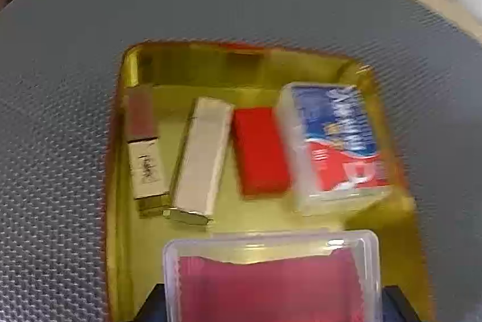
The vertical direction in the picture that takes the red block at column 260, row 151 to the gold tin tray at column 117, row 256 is down.
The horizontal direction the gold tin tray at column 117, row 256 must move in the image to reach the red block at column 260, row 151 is right.
